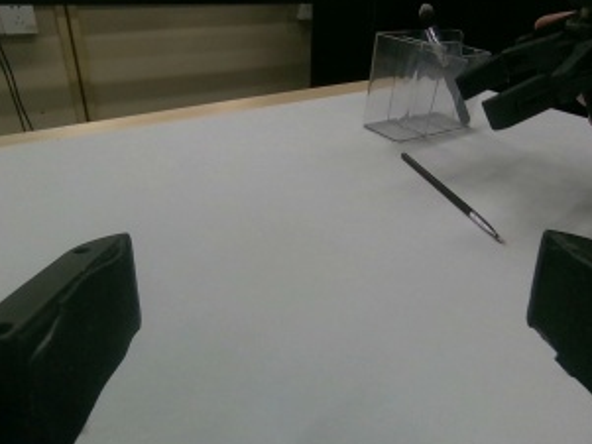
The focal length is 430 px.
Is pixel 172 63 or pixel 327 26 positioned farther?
pixel 172 63

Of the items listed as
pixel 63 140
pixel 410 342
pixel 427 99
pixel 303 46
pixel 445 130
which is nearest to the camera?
pixel 410 342

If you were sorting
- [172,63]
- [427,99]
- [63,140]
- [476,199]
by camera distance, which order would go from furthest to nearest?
[172,63]
[427,99]
[63,140]
[476,199]

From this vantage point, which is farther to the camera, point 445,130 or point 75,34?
point 75,34

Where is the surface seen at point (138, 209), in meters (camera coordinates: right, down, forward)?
(-0.114, -0.009, 0.309)

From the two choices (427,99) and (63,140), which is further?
(427,99)

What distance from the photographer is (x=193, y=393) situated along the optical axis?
18.8cm

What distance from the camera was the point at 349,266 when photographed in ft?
0.891

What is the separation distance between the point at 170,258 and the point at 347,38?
1228 millimetres

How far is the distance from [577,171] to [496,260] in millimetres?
211

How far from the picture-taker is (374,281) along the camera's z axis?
26.1 centimetres

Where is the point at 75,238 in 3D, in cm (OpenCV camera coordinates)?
(-14.2, 1.1, 27.3)

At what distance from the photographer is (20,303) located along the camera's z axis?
0.213ft

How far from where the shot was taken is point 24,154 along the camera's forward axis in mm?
365

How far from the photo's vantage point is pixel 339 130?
0.468 metres

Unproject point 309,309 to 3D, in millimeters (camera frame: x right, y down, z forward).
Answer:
(8, 49, 238)

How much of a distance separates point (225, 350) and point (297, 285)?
0.062 m

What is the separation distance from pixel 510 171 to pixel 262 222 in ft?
0.849

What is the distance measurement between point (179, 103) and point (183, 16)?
30.6 cm

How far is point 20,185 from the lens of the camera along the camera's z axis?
0.323 meters

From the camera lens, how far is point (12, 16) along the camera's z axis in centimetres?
116.0

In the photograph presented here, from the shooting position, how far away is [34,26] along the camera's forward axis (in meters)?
1.206
